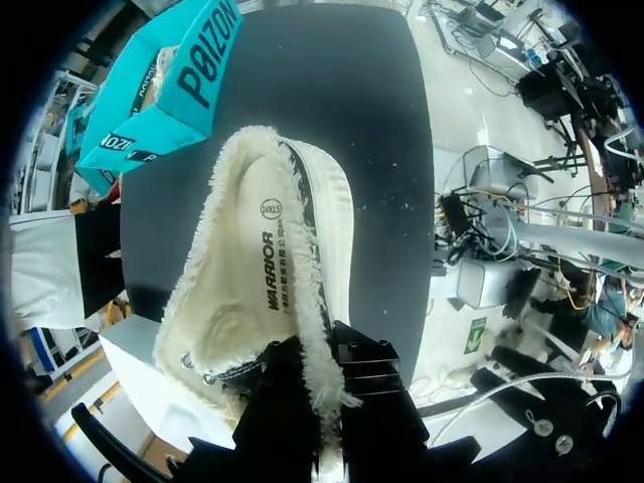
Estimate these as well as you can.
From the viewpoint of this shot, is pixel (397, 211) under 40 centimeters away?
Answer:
Yes
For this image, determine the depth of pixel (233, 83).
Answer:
27.9 centimeters
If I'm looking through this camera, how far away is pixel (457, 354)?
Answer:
118.3 centimeters
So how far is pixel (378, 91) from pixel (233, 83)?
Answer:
27.3 centimeters
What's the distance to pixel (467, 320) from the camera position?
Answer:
114.2 centimeters
